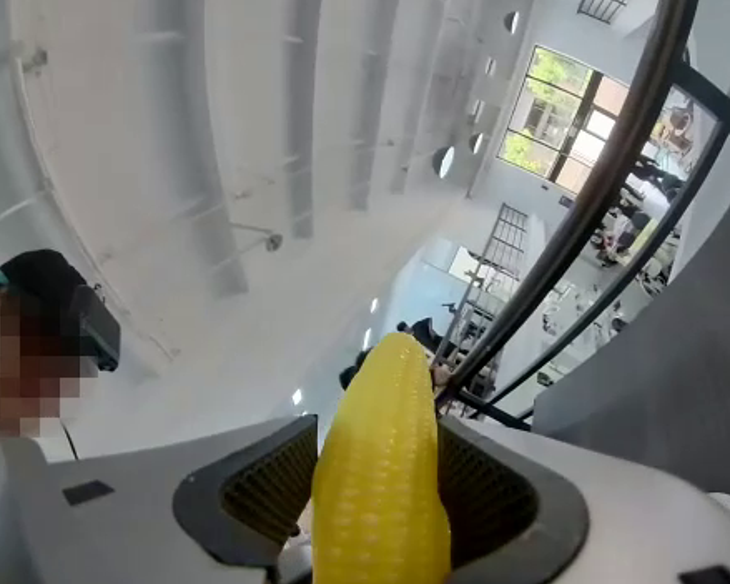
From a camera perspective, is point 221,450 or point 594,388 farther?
point 594,388

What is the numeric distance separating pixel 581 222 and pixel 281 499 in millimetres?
689

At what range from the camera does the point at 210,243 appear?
236.5 cm

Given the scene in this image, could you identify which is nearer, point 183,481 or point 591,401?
point 183,481

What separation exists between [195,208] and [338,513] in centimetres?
273.6

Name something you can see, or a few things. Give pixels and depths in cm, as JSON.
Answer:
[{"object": "corn cob", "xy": [378, 498], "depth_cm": 6.5}]

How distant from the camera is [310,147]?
2.660 m

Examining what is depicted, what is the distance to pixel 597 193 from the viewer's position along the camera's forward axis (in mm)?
403

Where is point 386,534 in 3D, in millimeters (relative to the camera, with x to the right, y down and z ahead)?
(6, 72, 56)

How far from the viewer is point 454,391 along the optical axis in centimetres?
104.8

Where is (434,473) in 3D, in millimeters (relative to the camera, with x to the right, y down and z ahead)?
(25, 66, 77)

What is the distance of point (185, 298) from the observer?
232.9 centimetres

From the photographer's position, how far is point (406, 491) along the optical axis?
67 millimetres

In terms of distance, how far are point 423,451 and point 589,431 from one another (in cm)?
61.1

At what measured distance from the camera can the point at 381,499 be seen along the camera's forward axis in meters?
0.064

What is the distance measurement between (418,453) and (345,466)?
0.026 metres

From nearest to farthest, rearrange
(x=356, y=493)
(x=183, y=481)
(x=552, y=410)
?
(x=183, y=481)
(x=356, y=493)
(x=552, y=410)

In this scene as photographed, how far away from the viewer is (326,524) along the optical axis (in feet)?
0.205
